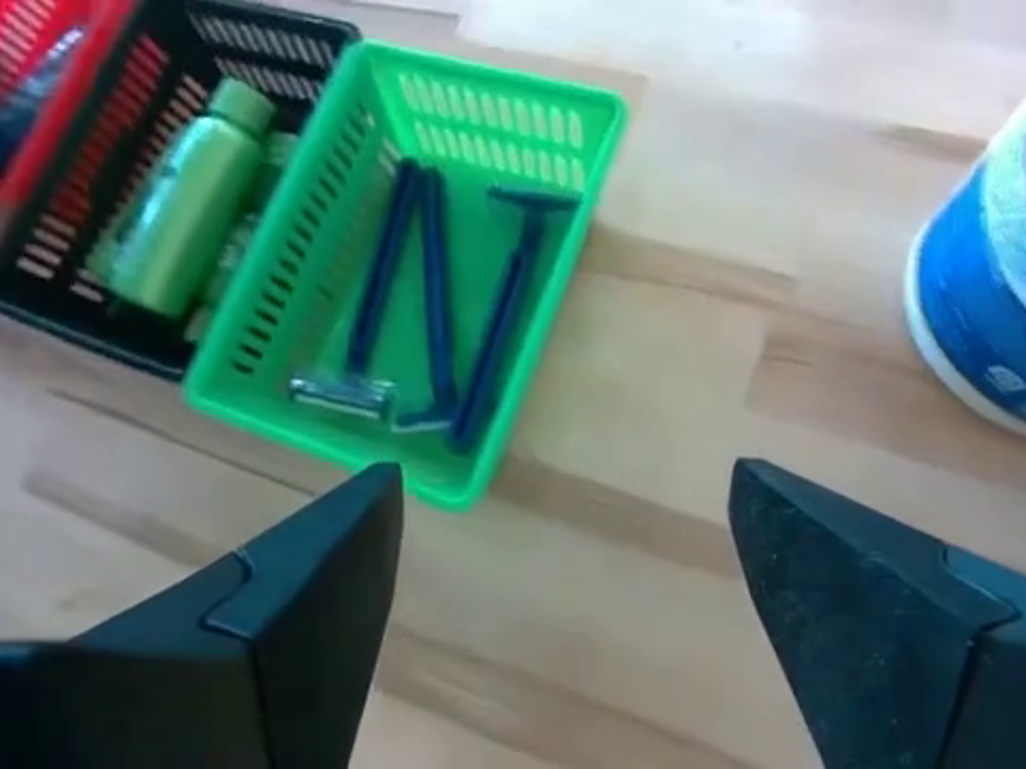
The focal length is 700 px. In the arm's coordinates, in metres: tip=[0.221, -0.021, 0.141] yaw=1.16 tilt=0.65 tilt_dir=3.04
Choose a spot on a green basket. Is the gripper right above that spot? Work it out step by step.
Green basket: at (492, 124)
Going straight down, the gripper lands at: (642, 541)
Error right in the image ≈ -0.049 m
Error up in the image ≈ 0.161 m
Image right, in the arm's axes = (cos(yaw), sin(yaw)) = (cos(1.16), sin(1.16)) = (0.399, 0.917)
Image up, in the arm's axes = (-sin(yaw), cos(yaw)) = (-0.917, 0.399)
Move = error right × image right + error up × image up = -0.049 × (0.399, 0.917) + 0.161 × (-0.917, 0.399) = (-0.167, 0.019) m
Goal = tip + move = (0.221, -0.021) + (-0.167, 0.019) = (0.054, -0.002) m
Distance to move = √((-0.167)² + 0.019²) = 0.168 m
Lined up (within 0.02 m)? 0.168 ≥ 0.02, so no
